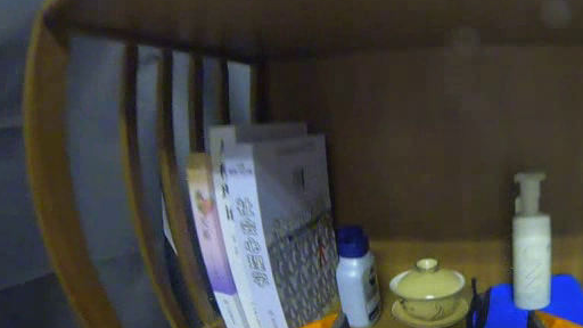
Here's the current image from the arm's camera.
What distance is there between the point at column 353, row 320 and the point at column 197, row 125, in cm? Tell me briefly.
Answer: Roughly 29.3cm in a straight line.
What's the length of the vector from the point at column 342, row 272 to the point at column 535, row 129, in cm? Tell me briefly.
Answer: Approximately 29.7cm.
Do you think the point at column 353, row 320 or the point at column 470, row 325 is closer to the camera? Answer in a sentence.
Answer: I'd say the point at column 470, row 325.
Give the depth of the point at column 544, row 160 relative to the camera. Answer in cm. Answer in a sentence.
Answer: That's 37.0cm.
